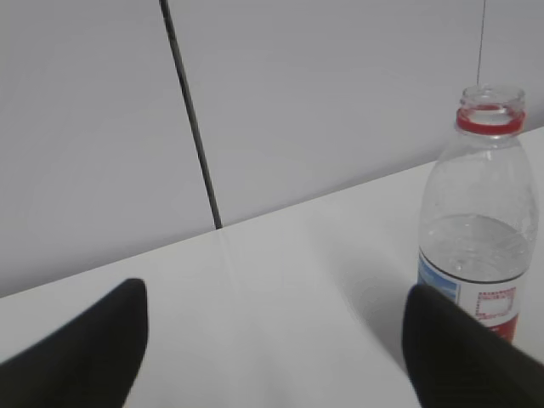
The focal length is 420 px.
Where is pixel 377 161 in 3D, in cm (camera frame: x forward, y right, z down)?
(60.0, 14.8, -4.5)

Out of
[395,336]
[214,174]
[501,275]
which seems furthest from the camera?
[214,174]

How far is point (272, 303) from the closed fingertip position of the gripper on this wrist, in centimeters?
29.5

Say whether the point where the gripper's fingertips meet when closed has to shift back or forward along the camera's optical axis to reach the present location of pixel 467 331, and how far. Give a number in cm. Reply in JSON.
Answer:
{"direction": "back", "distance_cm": 2.9}

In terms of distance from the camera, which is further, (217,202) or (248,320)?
(217,202)

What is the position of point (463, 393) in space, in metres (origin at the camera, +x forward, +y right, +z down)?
(0.088, 0.039, 0.042)

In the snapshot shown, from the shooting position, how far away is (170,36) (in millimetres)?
419

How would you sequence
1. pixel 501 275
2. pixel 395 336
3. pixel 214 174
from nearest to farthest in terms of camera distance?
pixel 501 275, pixel 395 336, pixel 214 174

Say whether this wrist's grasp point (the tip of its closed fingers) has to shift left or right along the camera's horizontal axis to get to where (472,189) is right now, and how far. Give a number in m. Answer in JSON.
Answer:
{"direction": "right", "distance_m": 0.112}

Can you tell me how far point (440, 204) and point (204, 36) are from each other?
0.977 feet

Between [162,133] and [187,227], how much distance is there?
0.128 m

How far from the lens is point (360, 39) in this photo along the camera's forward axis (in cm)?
50.0

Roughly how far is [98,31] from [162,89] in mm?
79

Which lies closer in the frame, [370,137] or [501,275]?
[501,275]

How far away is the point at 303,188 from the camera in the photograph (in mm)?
570

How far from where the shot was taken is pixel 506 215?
0.243 metres

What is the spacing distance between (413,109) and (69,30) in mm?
429

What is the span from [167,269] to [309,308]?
168mm

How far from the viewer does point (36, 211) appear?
1.491ft

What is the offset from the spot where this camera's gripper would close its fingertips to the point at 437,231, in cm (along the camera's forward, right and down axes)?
(14.3, 10.0, -0.8)

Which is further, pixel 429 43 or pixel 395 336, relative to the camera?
pixel 429 43

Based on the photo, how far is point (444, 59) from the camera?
1.839 feet

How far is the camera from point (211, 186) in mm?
519

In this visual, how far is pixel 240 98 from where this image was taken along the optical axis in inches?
18.75

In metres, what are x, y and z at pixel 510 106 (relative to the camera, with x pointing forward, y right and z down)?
(0.218, 0.122, -0.044)

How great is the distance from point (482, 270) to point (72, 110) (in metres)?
0.388

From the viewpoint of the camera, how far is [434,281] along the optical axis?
0.903 feet
